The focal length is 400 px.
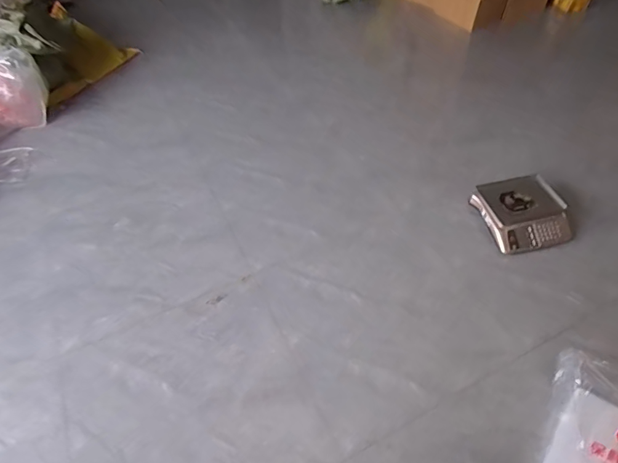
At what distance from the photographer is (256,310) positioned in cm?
154.0

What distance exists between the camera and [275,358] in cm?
143.2

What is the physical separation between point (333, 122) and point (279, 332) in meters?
1.134

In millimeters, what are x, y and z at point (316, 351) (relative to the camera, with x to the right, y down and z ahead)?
(26, 442, 1460)

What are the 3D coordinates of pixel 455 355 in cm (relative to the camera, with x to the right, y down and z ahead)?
(53.8, 45.7, 145.6)

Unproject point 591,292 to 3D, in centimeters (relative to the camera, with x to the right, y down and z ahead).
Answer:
(108.7, 23.3, 152.4)

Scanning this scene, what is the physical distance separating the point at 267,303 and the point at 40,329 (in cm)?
90.4

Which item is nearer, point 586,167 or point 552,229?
point 552,229

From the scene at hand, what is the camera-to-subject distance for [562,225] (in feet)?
5.368

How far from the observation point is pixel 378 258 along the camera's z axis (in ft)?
5.503

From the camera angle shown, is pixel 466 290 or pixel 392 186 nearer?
pixel 466 290

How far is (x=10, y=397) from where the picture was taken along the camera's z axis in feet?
4.580

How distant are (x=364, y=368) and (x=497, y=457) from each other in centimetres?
48.9

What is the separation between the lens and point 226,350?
1460 millimetres

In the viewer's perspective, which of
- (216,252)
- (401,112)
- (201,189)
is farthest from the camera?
(401,112)

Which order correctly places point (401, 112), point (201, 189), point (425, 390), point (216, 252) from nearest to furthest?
point (425, 390) → point (216, 252) → point (201, 189) → point (401, 112)

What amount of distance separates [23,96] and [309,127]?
4.824ft

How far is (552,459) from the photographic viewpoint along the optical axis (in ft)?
3.830

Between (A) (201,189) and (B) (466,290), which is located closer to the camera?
(B) (466,290)

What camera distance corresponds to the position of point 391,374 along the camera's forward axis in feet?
4.634

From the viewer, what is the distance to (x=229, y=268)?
165.7 cm

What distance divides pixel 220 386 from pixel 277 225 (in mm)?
683

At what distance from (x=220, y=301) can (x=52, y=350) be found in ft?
2.132
